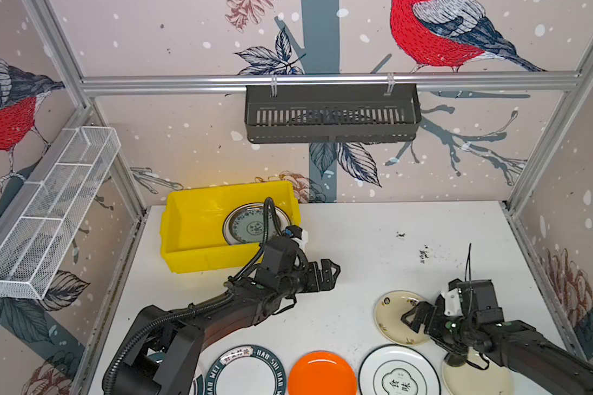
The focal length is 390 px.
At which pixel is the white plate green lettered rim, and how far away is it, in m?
(244, 386), 0.877 m
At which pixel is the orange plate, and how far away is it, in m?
(322, 385), 0.875 m
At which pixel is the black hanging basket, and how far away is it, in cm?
(272, 117), 96.8 cm
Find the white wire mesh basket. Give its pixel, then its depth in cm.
(59, 195), 83.8 cm
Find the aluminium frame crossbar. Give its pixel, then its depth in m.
(96, 86), 0.959 m
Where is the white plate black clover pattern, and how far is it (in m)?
(398, 386), 0.873 m
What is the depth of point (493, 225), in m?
1.218
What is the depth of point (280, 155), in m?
1.162
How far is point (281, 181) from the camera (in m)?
1.235
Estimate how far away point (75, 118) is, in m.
0.956
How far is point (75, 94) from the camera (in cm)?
96.1
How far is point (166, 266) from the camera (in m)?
1.059
